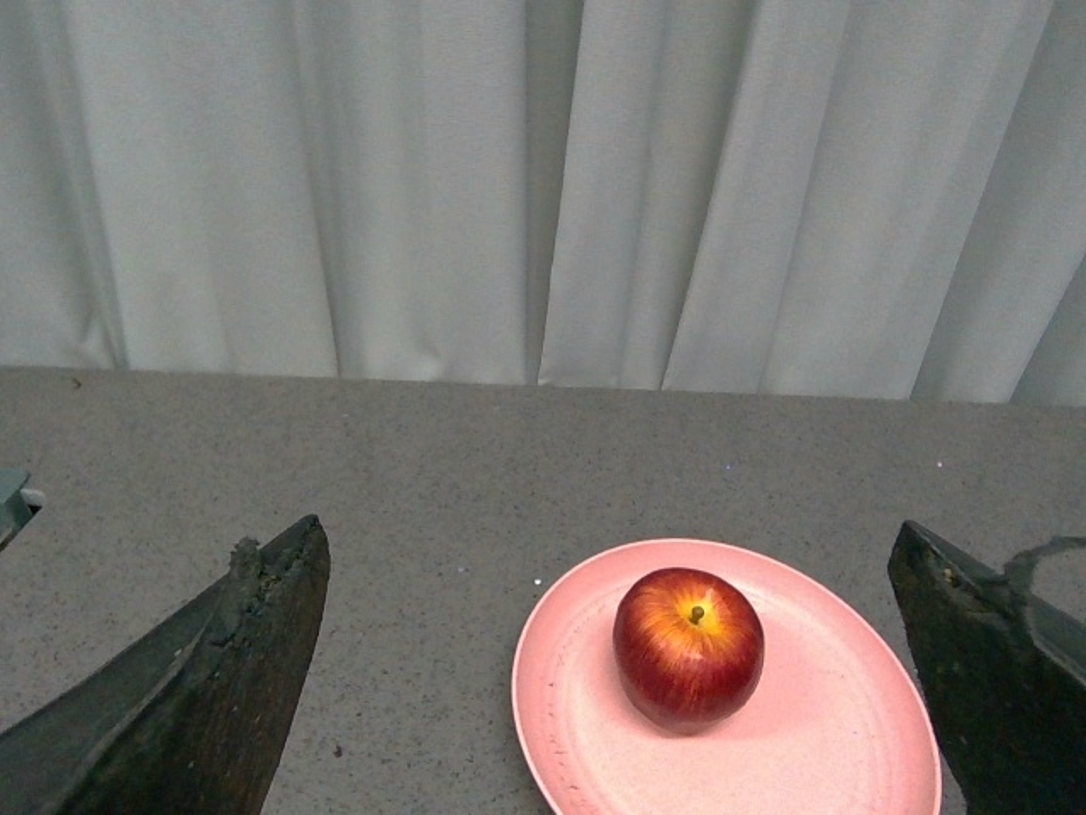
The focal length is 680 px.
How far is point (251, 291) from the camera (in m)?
0.624
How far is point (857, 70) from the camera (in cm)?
53.8
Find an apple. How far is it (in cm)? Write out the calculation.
Position in the image: (688, 637)
Opposite edges: (649, 575), (725, 717)
Size in pixels = √((725 - 649)² + (717 - 575)²) = 161 px
Physical size ≈ 8.0 cm
Distance = focal length × physical size / size in pixels = 680 × 8.0 / 161 = 33.8 cm
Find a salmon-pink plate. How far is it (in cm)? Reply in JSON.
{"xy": [832, 737], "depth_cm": 37.0}
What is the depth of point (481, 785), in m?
0.345
